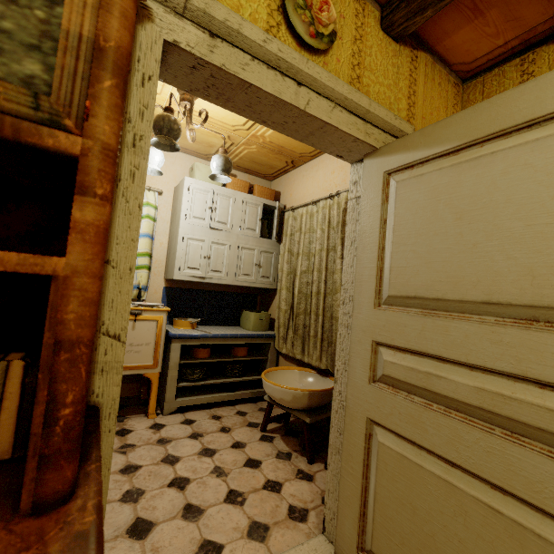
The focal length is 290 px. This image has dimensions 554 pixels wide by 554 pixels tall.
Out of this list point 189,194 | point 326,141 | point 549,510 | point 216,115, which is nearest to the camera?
point 549,510

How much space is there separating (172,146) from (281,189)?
2059 millimetres

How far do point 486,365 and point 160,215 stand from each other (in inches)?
133

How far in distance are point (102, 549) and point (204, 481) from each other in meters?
1.89

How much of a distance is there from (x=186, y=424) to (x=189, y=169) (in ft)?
9.11

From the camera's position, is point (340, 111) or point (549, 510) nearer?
point (549, 510)

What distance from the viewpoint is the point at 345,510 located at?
4.78 ft

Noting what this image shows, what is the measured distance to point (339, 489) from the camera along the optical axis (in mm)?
1503

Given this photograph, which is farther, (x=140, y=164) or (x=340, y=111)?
(x=340, y=111)

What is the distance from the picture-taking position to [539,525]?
2.84 feet

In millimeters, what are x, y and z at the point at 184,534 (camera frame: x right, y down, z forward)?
(-492, 1367, 1565)

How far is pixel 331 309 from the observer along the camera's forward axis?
106 inches

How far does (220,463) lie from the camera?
2.21 metres

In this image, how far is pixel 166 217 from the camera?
348 cm

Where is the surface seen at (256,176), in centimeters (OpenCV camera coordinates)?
(-30, -144, 411)

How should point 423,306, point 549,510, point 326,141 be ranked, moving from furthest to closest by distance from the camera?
point 326,141
point 423,306
point 549,510

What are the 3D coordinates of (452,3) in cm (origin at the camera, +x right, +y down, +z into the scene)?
(93, -145, 151)

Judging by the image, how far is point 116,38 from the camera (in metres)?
0.50

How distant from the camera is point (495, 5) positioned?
1.50m

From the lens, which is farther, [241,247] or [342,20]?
[241,247]

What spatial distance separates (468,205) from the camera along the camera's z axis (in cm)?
111

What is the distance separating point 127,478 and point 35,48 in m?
2.35

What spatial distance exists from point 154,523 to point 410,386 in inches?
61.8
